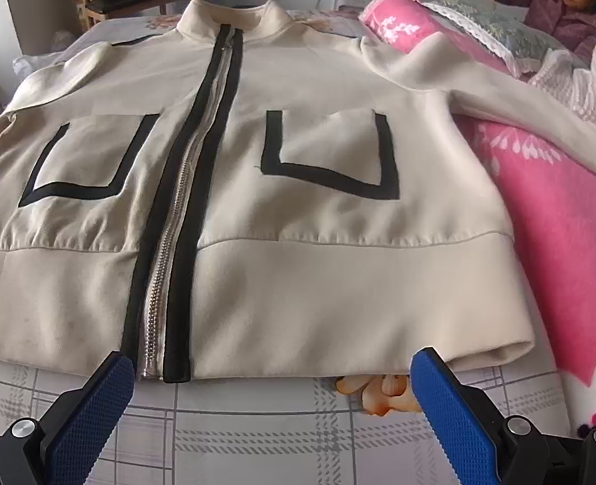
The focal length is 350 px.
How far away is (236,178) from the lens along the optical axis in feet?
0.759

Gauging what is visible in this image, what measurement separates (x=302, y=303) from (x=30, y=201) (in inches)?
8.46

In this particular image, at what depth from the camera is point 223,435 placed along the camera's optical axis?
144 millimetres

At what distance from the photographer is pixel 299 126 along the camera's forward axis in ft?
0.915

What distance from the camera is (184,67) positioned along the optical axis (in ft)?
1.178

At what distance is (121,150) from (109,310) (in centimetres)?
14.4

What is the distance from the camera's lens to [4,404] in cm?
12.8

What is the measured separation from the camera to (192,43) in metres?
0.415

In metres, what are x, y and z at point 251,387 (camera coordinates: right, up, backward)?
(-0.022, -0.071, -0.159)

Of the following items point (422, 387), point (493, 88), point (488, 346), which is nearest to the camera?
point (422, 387)

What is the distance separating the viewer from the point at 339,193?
22.7cm

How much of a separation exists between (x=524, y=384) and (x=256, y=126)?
0.874 ft

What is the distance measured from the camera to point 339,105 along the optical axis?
0.311m

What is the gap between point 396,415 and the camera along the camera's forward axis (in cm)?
15.6

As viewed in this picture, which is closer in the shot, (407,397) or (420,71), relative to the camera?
(407,397)

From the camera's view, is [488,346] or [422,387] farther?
[488,346]

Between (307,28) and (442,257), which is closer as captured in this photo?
(442,257)

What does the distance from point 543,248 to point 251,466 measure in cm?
25.5

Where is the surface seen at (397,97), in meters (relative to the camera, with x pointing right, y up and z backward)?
(0.104, 0.150, -0.326)

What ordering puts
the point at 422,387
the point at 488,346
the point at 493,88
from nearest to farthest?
the point at 422,387
the point at 488,346
the point at 493,88

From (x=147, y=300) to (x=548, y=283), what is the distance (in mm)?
274

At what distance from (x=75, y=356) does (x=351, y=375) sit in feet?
0.476

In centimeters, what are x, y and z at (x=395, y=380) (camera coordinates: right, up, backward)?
(5.2, -7.1, -16.5)
